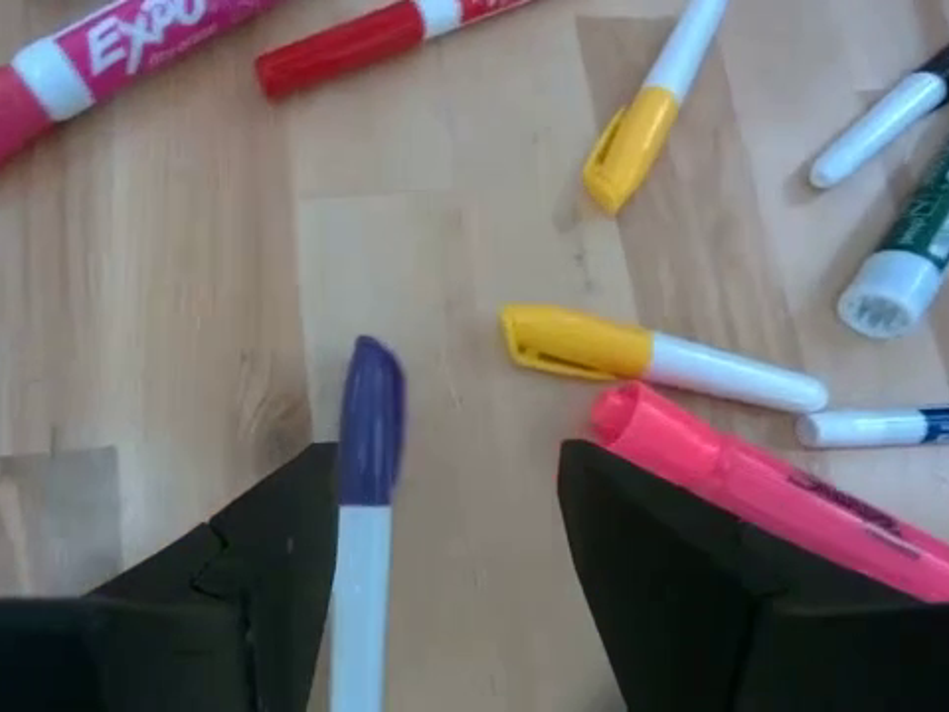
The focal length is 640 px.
If the image were spun half a turn in its own plane, would the pink marker at [750, 493] lie to the right or left of the purple-capped marker at [362, 475]? Left.
Tracing a straight line with your finger from the pink marker at [750, 493] toward the purple-capped marker at [362, 475], do you move right or left? Left.
